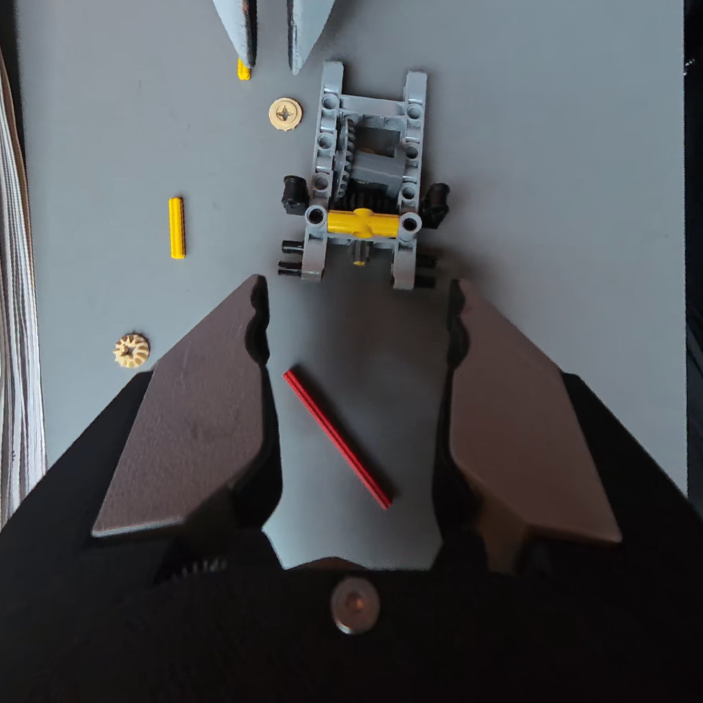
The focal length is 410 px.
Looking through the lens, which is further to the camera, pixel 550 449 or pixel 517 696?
pixel 550 449

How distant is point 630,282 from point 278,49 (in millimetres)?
169

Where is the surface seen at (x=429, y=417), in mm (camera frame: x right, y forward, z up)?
(31, 163, -24)

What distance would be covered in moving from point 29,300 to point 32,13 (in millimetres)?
116

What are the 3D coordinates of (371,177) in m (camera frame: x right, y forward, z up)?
(0.007, 0.140, 0.062)

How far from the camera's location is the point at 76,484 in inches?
2.79

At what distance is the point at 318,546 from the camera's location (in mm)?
165

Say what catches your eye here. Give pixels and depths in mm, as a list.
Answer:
- grey worktop (533, 93): 157 mm

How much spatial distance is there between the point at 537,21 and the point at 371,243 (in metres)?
0.117

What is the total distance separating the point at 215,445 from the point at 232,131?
136 mm

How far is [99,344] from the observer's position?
16.3 cm

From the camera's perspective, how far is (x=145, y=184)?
0.525ft

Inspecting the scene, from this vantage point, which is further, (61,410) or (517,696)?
(61,410)

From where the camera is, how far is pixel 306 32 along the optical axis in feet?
0.420

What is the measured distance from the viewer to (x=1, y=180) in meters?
0.154

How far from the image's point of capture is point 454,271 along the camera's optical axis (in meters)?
0.160

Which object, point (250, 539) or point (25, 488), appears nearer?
point (250, 539)

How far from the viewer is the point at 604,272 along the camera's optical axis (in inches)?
6.27
